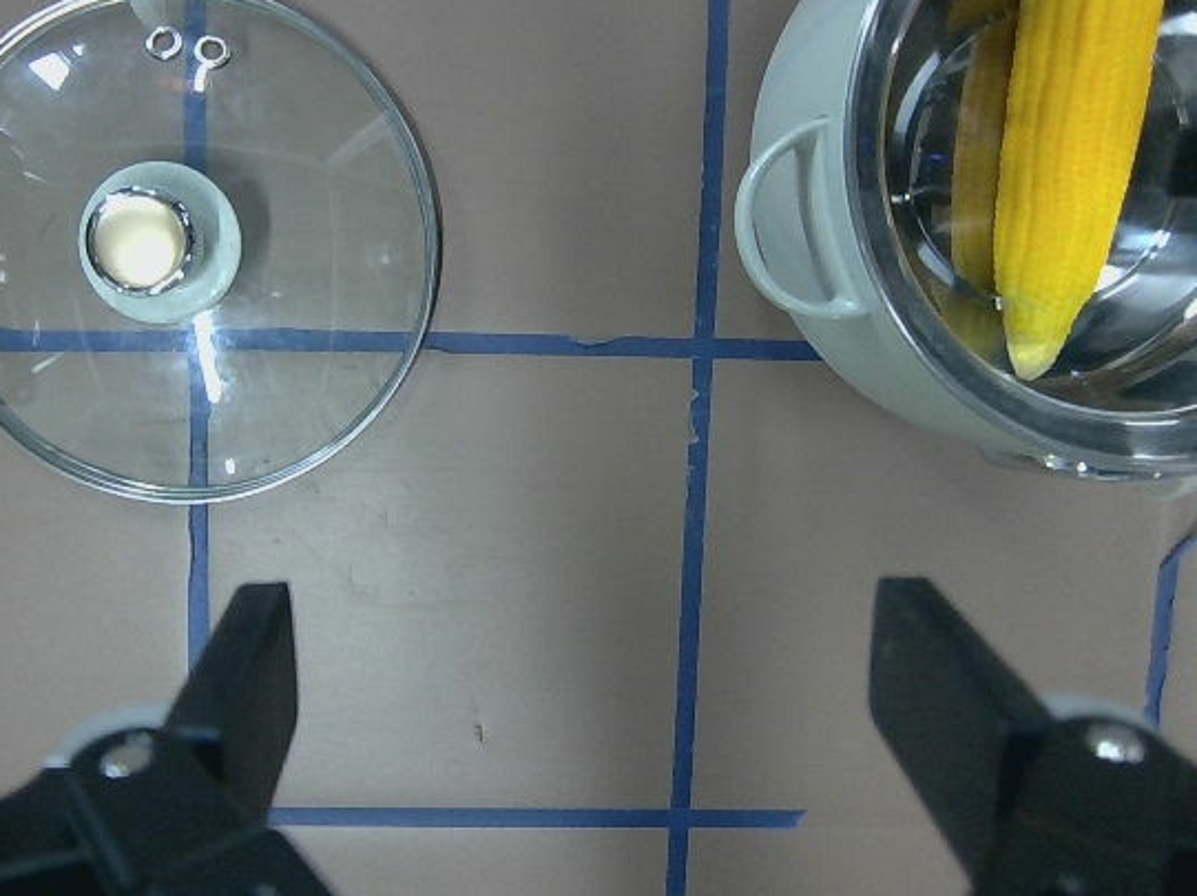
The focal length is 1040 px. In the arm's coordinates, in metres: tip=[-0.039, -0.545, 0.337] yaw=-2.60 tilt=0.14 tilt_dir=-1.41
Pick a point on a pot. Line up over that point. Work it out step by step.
Pot: at (846, 191)
Going straight down, the gripper lands at: (511, 394)
Gap right in the picture ≈ 0.111 m
Gap up in the picture ≈ 0.082 m
Picture right, in the arm's axes = (cos(yaw), sin(yaw)) = (cos(-2.60), sin(-2.60)) = (-0.857, -0.516)
Picture up, in the arm's axes = (-sin(yaw), cos(yaw)) = (0.516, -0.857)
Move = gap right × picture right + gap up × picture up = 0.111 × (-0.857, -0.516) + 0.082 × (0.516, -0.857) = (-0.053, -0.128) m
New position = tip + move = (-0.039, -0.545) + (-0.053, -0.128) = (-0.092, -0.673) m
Length of the move = √((-0.053)² + (-0.128)²) = 0.139 m
Already lined up (within 0.02 m)? 0.139 ≥ 0.02, so no
